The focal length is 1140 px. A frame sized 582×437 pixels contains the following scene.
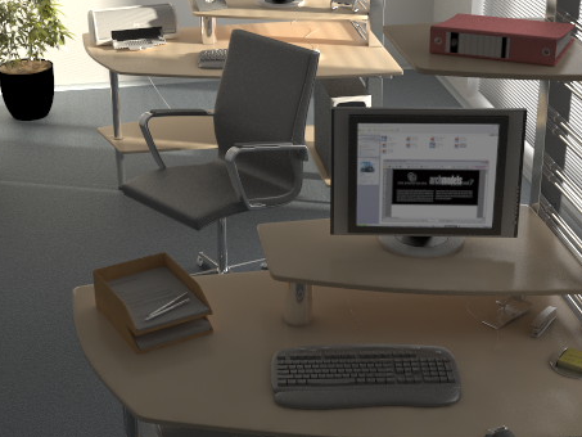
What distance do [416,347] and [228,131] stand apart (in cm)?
199

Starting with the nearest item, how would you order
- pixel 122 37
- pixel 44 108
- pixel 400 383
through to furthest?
pixel 400 383, pixel 122 37, pixel 44 108

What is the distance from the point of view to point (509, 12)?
625cm

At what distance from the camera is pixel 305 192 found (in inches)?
229

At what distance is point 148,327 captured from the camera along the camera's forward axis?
3.02m

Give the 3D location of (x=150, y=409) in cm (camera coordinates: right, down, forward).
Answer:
(-34, 47, 280)

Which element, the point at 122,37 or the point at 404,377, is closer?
the point at 404,377

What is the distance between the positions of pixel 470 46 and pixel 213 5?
2953 mm

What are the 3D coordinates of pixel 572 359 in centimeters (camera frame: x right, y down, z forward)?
(72, 36, 295)

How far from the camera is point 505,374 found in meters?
2.92

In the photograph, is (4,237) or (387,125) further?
(4,237)

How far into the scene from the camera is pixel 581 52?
293 centimetres

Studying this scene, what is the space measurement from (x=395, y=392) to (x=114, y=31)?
3383 mm

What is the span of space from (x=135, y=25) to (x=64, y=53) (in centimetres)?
174

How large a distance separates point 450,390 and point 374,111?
30.1 inches

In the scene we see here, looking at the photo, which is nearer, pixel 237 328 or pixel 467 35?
pixel 467 35

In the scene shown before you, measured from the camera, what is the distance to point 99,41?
18.4 ft

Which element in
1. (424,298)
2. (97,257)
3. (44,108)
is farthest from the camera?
(44,108)

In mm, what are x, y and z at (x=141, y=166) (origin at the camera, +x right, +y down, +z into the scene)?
(-806, -282, 6144)

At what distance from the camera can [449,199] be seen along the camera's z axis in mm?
3136

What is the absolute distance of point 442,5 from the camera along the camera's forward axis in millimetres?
7315

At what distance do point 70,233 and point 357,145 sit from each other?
8.65 feet

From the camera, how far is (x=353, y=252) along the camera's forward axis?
126 inches
